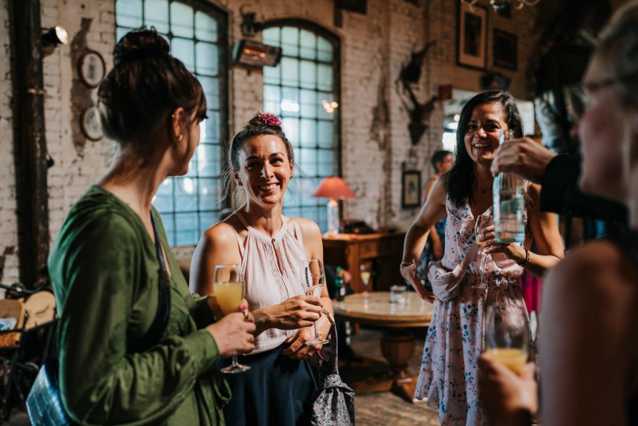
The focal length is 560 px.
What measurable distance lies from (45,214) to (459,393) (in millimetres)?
3555

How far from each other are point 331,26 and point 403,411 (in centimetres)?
464

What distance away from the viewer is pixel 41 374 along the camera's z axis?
3.98 ft

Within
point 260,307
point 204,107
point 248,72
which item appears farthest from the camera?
point 248,72

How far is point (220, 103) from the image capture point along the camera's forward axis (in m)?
5.89

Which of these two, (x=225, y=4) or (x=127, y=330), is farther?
(x=225, y=4)

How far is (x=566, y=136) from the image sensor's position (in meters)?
9.20

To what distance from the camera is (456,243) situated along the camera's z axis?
2.20m

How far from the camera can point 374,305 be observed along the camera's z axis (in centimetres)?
454

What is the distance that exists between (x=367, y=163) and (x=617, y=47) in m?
6.56

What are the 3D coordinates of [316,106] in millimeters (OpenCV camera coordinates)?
(-35, -1323, 6926)

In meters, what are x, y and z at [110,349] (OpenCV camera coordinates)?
(-0.40, 0.26, 1.07)

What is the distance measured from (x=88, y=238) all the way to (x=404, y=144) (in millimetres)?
6971

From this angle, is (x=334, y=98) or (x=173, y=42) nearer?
(x=173, y=42)

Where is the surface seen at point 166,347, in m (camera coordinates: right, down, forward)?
(-0.32, 0.29, 1.19)

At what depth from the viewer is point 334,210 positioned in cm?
656

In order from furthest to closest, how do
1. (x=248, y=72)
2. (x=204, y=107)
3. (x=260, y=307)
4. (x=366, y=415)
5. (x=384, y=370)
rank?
(x=248, y=72)
(x=384, y=370)
(x=366, y=415)
(x=260, y=307)
(x=204, y=107)

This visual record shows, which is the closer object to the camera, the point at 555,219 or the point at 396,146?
the point at 555,219

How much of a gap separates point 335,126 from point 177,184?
91.3 inches

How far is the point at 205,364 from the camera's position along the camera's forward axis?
48.2 inches

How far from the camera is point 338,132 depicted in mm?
7066

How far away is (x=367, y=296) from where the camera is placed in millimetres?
4938

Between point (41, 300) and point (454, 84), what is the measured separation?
6712mm
